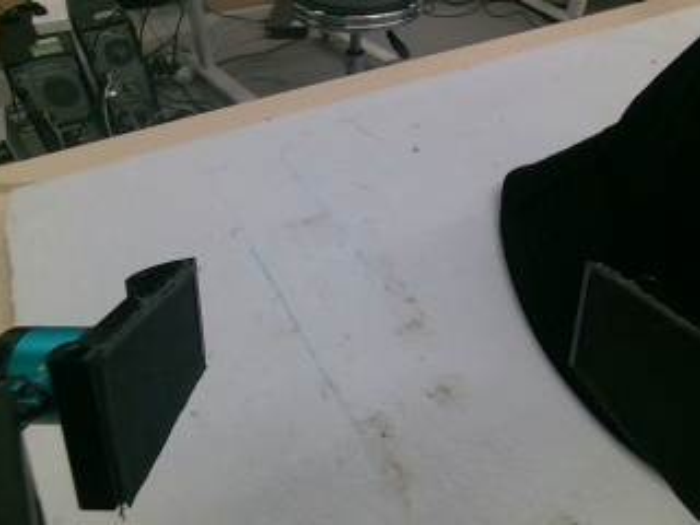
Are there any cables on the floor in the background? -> Yes, there are cables on the floor in the background.
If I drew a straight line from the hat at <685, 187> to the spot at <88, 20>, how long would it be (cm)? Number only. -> 149.5
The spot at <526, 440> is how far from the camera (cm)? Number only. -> 20.3
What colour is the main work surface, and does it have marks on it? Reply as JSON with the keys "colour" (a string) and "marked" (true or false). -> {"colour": "white", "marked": true}
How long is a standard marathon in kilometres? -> About 42.2 kilometres
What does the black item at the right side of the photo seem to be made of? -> Dark fabric
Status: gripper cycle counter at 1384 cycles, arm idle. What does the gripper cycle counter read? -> The gripper cycle counter reads 1384 cycles.
